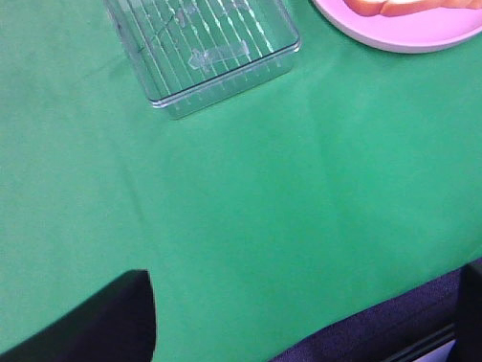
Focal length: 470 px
TCP approach distance the plate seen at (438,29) (centimetres): 35
the plate L/R of the jaws: right
Own-frame vertical TCP shift toward the plate: up
